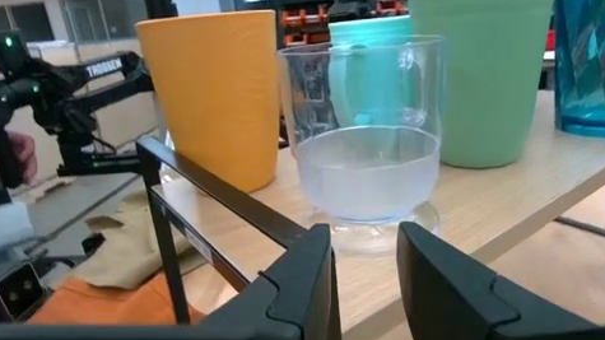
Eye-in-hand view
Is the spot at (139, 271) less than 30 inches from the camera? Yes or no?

yes

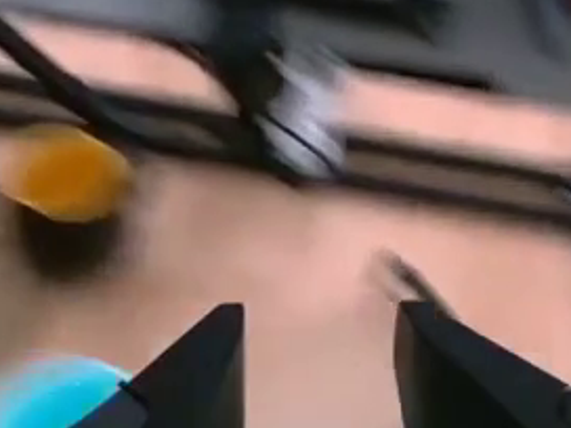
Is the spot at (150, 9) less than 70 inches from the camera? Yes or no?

no

